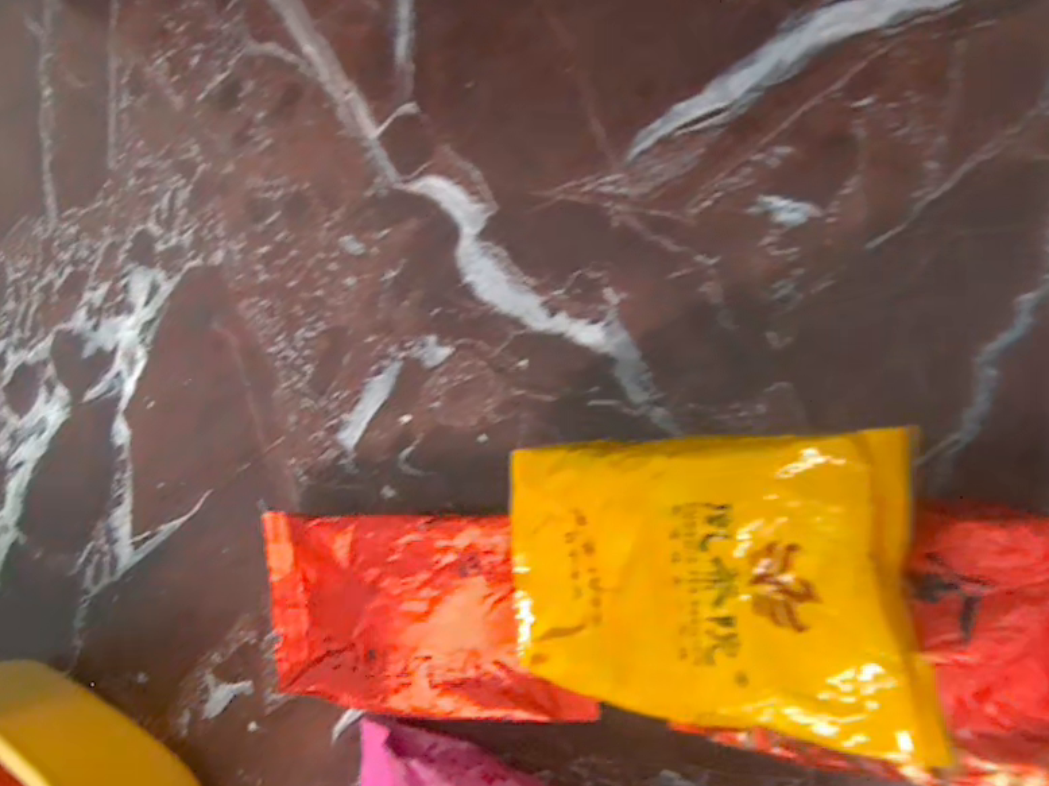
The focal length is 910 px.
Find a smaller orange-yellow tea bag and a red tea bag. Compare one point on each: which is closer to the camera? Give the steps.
Smaller orange-yellow tea bag: at (707, 560), depth ≈ 17.9 cm
Red tea bag: at (391, 593), depth ≈ 25.5 cm
Comparison: 17.9 < 25.5
Answer: smaller orange-yellow tea bag
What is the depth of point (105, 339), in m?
0.36
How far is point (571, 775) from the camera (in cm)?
25.3
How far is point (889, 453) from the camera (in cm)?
15.8
